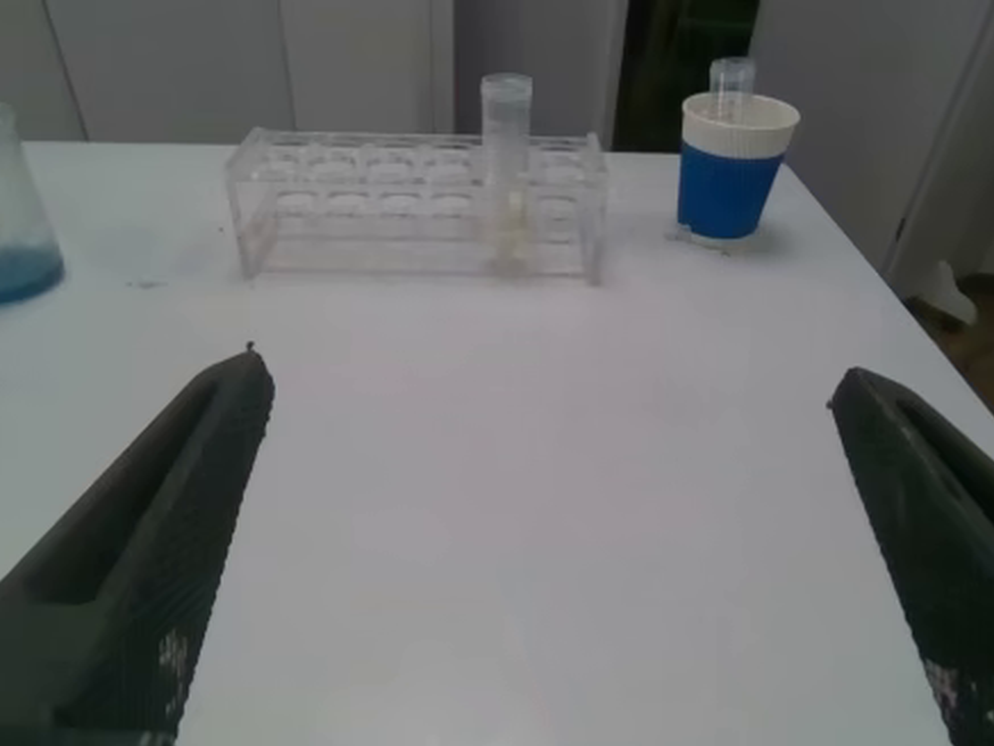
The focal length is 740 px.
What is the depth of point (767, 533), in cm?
32.6
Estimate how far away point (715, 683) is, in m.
0.27
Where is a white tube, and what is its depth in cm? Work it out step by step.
Position in the image: (506, 169)
Opposite edges: (506, 73), (506, 276)
Span in pixels = 276 - 73 = 203 px
Physical span ≈ 12.5 cm
Distance = focal length × physical span / span in pixels = 740 × 12.5 / 203 = 45.6 cm
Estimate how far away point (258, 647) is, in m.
0.28
